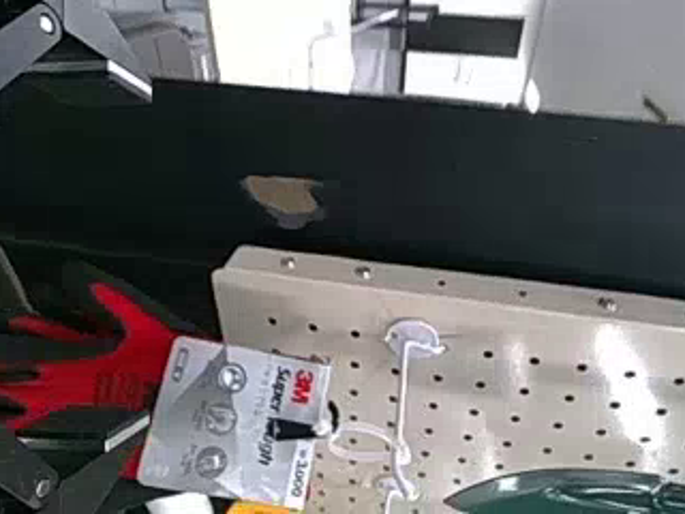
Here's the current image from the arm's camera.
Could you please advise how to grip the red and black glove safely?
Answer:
Pinch the soft fabric gently.
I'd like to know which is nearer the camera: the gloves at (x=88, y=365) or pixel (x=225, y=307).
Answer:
gloves at (x=88, y=365)
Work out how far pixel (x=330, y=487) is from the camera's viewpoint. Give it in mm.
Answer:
417
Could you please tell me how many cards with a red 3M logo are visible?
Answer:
There is one card with a red 3M logo.
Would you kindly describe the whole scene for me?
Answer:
A beige perforated board with white wire fittings stands in front of a dark panel that has a worn brownish patch. To the left are a red and black glove and a grey printed card, with gripper parts at the edge of the view. A dark green, shiny object is partly visible at the lower right, and a bright room can be seen beyond the panel.
